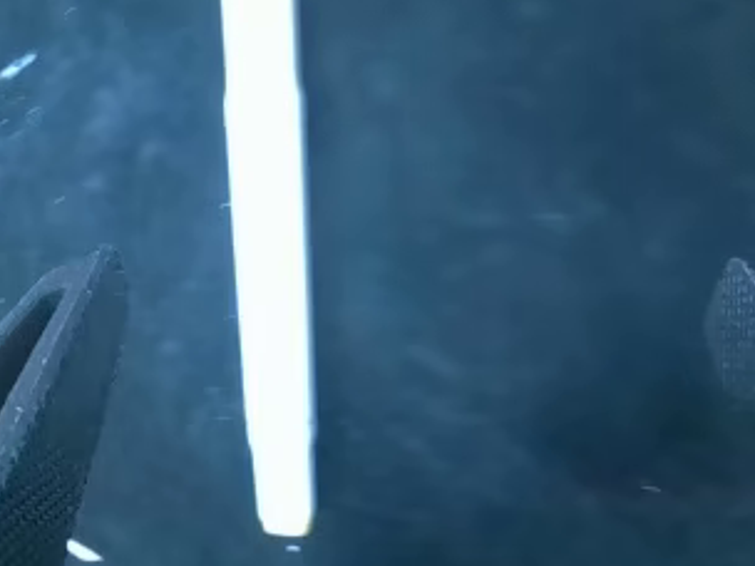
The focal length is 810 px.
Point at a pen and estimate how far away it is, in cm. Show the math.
Pixel: (269, 239)
Opposite edges: (231, 250), (306, 247)
Size in pixels = sqrt((306 - 231)^2 + (250 - 247)^2) = 75 px
True size: about 2.0 cm
Distance from the camera = focal length * true size / size in pixels = 810 * 2.0 / 75 = 21.6 cm
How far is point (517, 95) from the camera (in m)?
0.193
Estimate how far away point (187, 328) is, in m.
0.229
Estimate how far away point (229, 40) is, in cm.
19.4
